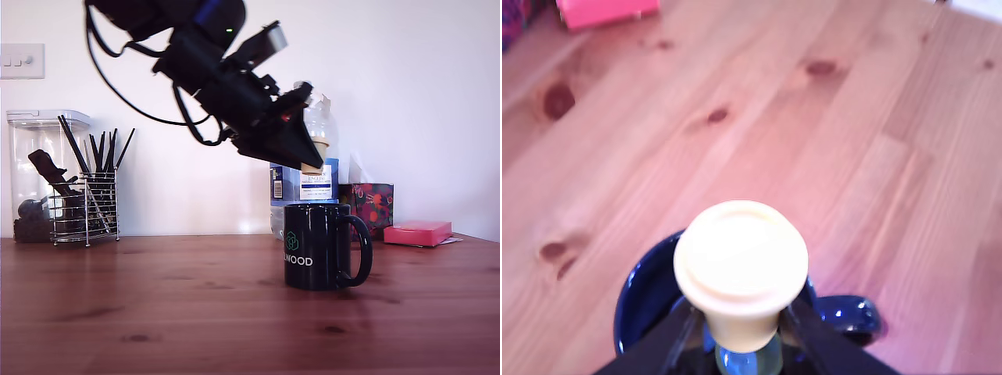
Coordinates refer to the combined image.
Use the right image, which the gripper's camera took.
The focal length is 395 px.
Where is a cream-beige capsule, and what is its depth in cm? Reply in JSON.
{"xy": [740, 264], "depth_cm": 10.3}
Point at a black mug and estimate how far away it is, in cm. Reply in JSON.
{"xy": [638, 304], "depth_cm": 17.1}
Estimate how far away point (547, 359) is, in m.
0.239
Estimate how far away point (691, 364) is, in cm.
10.2
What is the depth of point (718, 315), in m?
0.101
